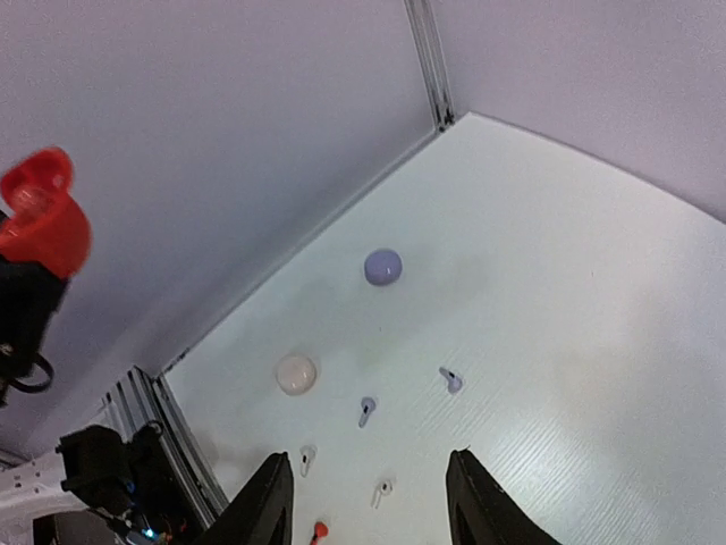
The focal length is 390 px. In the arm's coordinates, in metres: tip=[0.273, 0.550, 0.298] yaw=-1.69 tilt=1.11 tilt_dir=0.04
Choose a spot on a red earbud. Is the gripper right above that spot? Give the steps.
Red earbud: at (319, 529)
Spot straight below the gripper: (460, 504)
Offset right in the image ~ -0.143 m
Offset up in the image ~ -0.020 m
Image right, in the arm's axes = (cos(yaw), sin(yaw)) = (cos(-1.69), sin(-1.69)) = (-0.119, -0.993)
Image up, in the arm's axes = (-sin(yaw), cos(yaw)) = (0.993, -0.119)
Move = offset right * image right + offset up * image up = -0.143 * (-0.119, -0.993) + (-0.020) * (0.993, -0.119) = (-0.003, 0.144) m
New position = tip + move = (0.273, 0.550) + (-0.003, 0.144) = (0.270, 0.694) m
Length of the move = sqrt((-0.003)**2 + 0.144**2) = 0.144 m
Lined up (within 0.02 m)? 0.144 >= 0.02, so no
